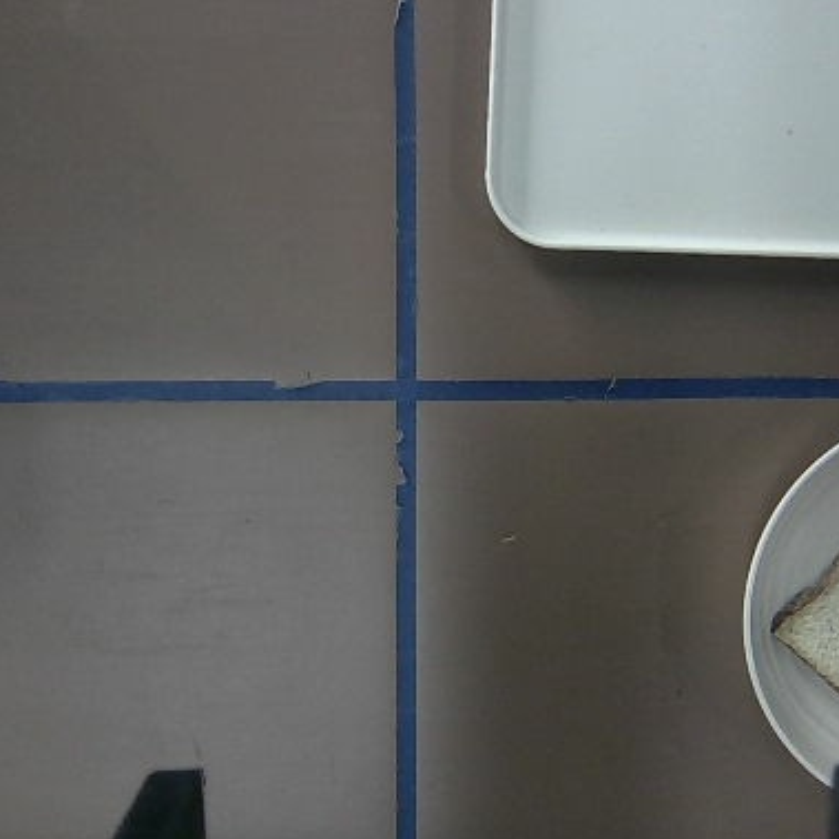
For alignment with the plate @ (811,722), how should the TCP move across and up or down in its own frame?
Right 172 millimetres; down 125 millimetres
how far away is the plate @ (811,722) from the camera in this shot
~502 millimetres
